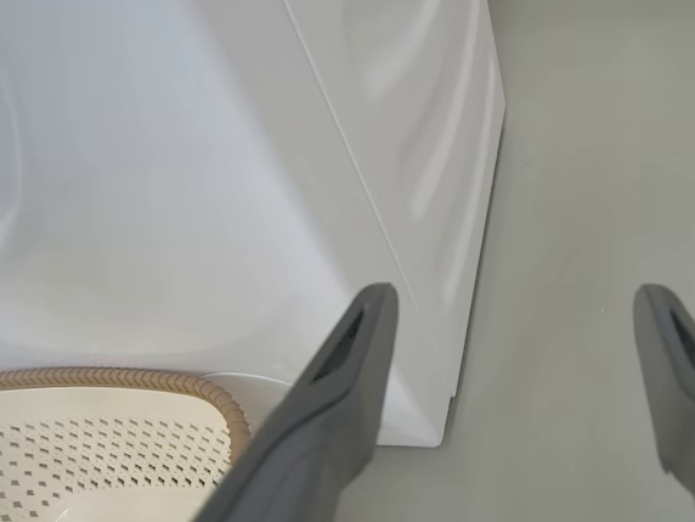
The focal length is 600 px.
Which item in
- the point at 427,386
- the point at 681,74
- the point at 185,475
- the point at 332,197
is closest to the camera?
the point at 332,197

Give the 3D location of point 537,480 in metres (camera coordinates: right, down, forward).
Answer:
(0.125, 0.147, 0.394)

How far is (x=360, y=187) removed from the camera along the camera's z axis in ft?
0.953

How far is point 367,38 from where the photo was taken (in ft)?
0.954

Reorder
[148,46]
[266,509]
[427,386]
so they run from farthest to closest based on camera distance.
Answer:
[427,386] > [148,46] > [266,509]

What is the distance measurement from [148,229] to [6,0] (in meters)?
0.106

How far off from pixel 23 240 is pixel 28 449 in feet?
0.792

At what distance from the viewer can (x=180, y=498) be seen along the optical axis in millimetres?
481

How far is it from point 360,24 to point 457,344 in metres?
0.249

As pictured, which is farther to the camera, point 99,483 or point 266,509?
point 99,483

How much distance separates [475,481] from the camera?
412 millimetres

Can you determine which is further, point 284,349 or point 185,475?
point 185,475

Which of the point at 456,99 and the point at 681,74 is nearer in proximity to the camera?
the point at 456,99

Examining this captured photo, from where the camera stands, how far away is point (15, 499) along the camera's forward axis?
0.514m

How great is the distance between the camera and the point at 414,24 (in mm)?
353

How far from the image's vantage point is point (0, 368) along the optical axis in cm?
46.7

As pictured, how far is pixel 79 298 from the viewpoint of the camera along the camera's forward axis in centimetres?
35.1

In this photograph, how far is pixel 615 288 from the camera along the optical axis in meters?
0.457

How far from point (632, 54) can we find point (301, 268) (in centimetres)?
55.0

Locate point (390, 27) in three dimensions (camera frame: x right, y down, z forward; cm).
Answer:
(2.2, -12.7, 32.0)

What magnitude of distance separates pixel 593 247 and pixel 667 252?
63mm

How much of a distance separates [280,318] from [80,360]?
16.9 cm

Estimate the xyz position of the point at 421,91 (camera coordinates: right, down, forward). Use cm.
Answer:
(4.3, -10.4, 36.3)
